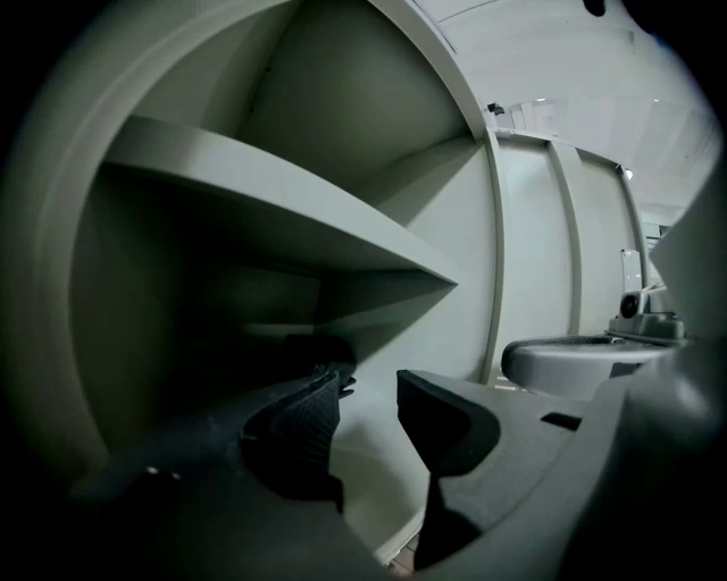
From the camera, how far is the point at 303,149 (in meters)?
0.29

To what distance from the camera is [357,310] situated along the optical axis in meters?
0.34

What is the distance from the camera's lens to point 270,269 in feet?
1.22

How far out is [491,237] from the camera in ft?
0.58

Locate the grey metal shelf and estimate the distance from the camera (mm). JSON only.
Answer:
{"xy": [283, 215], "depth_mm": 67}

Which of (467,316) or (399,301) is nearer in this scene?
(467,316)

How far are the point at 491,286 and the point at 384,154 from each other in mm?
311

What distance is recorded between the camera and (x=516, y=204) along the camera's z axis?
0.518ft

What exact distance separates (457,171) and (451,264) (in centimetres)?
16.3

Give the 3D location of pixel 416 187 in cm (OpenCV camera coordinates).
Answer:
(9.1, -18.0, 27.0)

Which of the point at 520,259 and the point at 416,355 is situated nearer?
the point at 520,259

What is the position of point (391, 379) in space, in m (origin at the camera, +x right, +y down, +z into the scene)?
(0.043, 0.148, 0.259)

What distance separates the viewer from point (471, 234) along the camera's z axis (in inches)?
7.75

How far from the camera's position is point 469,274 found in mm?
195

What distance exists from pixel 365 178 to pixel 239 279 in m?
0.38

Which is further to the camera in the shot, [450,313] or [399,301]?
[399,301]

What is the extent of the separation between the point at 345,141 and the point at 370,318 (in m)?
0.34

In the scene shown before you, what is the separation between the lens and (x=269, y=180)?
0.05m
